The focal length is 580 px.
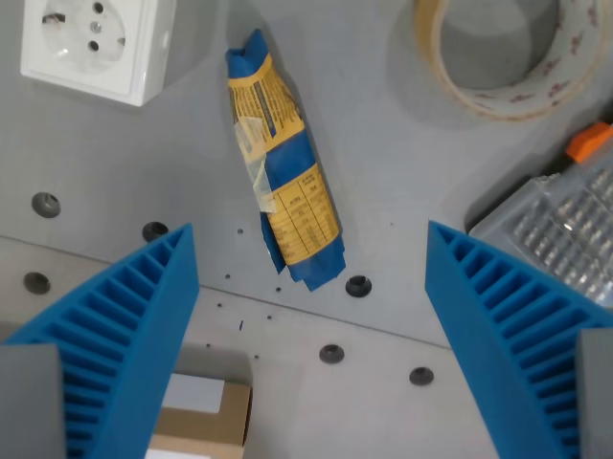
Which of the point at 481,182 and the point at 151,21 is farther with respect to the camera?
the point at 481,182

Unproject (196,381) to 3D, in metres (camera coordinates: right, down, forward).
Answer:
(-0.082, 0.107, 0.425)

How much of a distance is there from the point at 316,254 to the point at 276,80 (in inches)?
4.20

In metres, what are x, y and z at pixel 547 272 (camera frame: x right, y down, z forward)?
(0.150, 0.023, 0.367)

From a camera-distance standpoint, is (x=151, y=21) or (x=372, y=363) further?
(x=372, y=363)

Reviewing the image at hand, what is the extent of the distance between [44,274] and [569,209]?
1.120 feet

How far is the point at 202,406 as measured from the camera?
0.40 m

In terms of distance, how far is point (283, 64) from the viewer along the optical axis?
332mm

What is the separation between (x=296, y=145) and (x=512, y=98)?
0.399 feet

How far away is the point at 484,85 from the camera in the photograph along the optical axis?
0.34m

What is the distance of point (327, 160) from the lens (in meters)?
0.36

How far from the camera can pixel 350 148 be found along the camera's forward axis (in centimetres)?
35.5

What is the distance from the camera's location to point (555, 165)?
0.36 meters

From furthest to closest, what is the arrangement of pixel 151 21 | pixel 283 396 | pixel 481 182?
pixel 283 396 > pixel 481 182 > pixel 151 21

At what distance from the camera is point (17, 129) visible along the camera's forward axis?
0.35 m

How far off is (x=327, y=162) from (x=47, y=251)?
195 millimetres

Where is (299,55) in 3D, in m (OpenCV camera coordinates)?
(-0.006, -0.102, 0.330)

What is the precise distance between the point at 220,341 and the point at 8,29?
0.24m

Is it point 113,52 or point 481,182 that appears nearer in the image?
point 113,52

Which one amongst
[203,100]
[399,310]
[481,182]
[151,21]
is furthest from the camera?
[399,310]

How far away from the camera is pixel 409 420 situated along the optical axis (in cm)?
45.4

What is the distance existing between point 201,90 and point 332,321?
0.596ft

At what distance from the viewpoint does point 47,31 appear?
28.2cm
